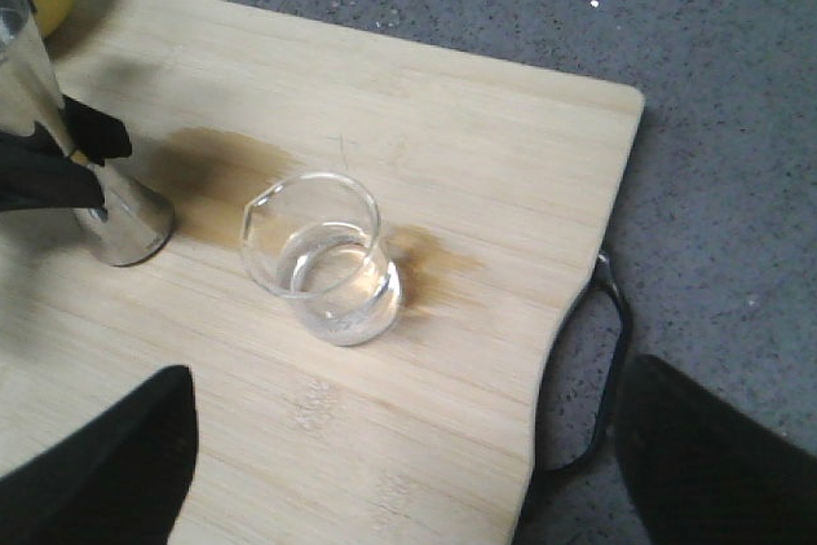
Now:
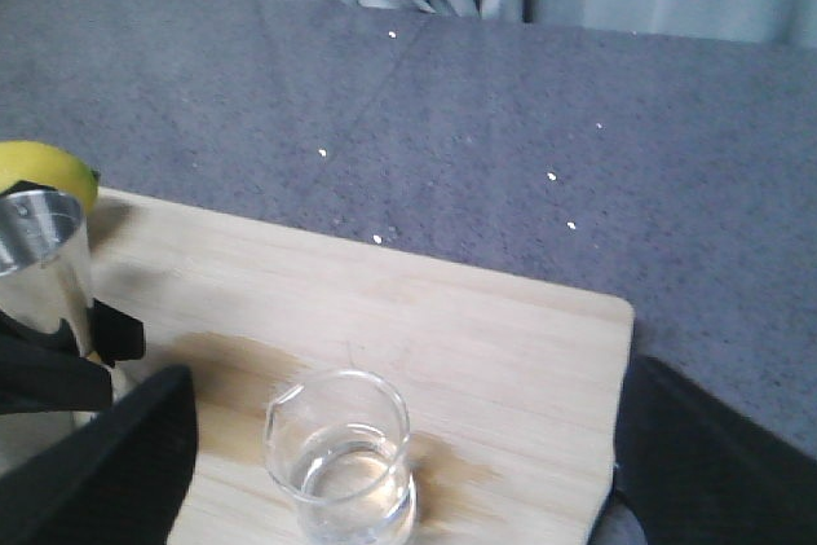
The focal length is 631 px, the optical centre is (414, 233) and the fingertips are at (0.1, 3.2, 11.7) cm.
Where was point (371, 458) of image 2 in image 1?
[357, 251]
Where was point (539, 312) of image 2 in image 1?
[542, 105]
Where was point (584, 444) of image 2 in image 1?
[571, 237]
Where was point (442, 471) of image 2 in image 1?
[428, 262]
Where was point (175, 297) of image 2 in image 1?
[167, 91]
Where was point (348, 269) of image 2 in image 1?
[343, 61]
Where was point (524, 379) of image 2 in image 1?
[517, 175]
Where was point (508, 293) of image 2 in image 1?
[511, 84]
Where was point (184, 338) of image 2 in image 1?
[179, 133]
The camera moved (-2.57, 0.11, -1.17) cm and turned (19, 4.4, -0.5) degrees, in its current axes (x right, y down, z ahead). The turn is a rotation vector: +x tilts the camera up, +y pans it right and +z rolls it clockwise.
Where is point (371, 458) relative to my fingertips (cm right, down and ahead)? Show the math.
Match in image 1: (357, 251)
Lens distortion: small
Corrected for the turn = (357, 251) rotated by (-19, -4.4, 0.5) degrees = (300, 471)
Shift in x = 300 - 371 = -71 px
Pixels from centre = 300 - 414 = -114 px
Depth = (focal length · move right - pixels from centre · move ahead) / shift = (631 · (-2.57) - (-114) · (-1.17)) / (-71) = (-1621.67 - 133.38) / (-71) = -1755.05 / (-71) = 24.7 cm
Right of the camera = (x - centre x) · depth / focal length = (371 - 414) · 24.7 / 631 = -1.7 cm
Down from the camera = (y - centre y) · depth / focal length = (458 - 233) · 24.7 / 631 = 8.8 cm
Offset = (right, down, depth) - fingertips = (-1.7, 8.8, 24.7) - (0.1, 3.2, 11.7) = (-1.8, 5.6, 13.0) cm
Between the fingers? no
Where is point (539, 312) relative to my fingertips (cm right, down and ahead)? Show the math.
Match in image 1: (542, 105)
Lens distortion: small
Corrected for the turn = (542, 105) rotated by (-19, -4.4, 0.5) degrees = (491, 318)
Shift in x = 491 - 539 = -48 px
Pixels from centre = 491 - 414 = 77 px
Depth = (focal length · move right - pixels from centre · move ahead) / shift = (631 · (-2.57) - 77 · (-1.17)) / (-48) = (-1621.67 - (-90.09)) / (-48) = -1531.58 / (-48) = 31.9 cm
Right of the camera = (x - centre x) · depth / focal length = (539 - 414) · 31.9 / 631 = 6.3 cm
Down from the camera = (y - centre y) · depth / focal length = (312 - 233) · 31.9 / 631 = 4.0 cm
Offset = (right, down, depth) - fingertips = (6.3, 4.0, 31.9) - (0.1, 3.2, 11.7) = (6.2, 0.8, 20.2) cm
Between the fingers? no
